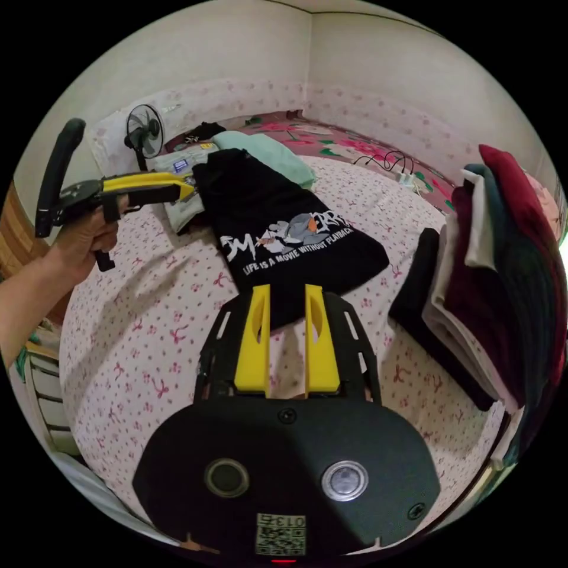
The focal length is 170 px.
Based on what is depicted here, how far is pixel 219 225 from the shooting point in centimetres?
21.0

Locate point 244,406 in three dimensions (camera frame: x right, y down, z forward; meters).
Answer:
(-0.013, 0.039, 0.047)

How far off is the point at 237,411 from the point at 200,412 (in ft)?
0.04

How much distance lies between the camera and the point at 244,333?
0.266 ft

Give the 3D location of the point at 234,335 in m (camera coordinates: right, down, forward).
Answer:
(-0.024, 0.024, 0.080)

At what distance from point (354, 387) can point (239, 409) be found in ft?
0.15

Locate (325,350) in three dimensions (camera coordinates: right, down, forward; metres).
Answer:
(0.020, 0.029, 0.073)

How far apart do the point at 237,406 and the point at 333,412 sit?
3.2cm

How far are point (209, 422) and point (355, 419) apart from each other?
4.8 centimetres

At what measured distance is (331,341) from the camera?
0.08 meters

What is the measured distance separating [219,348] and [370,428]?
7.0 centimetres

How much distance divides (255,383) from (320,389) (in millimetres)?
26

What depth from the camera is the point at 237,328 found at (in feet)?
0.28

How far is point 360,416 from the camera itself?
42 millimetres

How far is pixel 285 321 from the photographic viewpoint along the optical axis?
0.533 feet

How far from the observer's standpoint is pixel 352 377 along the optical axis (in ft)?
0.20

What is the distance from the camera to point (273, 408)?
0.05m

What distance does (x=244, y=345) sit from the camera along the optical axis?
75 mm
